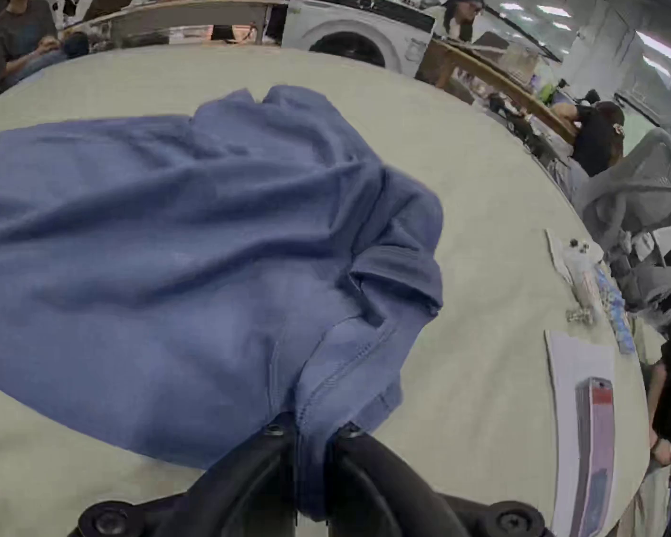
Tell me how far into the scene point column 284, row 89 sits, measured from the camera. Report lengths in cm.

roughly 25.3 centimetres

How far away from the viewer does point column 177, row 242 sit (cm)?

roughly 13.1 centimetres

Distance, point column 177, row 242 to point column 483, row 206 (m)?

roughly 0.301 metres

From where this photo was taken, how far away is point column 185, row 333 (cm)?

roughly 10.8 centimetres

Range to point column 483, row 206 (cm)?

roughly 28.0 centimetres

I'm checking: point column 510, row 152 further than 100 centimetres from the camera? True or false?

false

